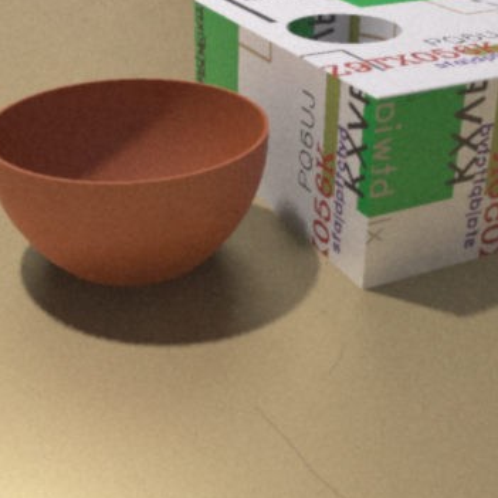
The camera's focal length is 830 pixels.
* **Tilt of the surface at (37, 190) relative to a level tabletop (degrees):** 88°
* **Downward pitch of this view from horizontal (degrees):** 30°
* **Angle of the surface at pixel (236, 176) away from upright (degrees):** 3°
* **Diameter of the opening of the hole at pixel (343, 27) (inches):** 1.8 inches
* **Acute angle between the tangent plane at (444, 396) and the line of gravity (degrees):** 90°
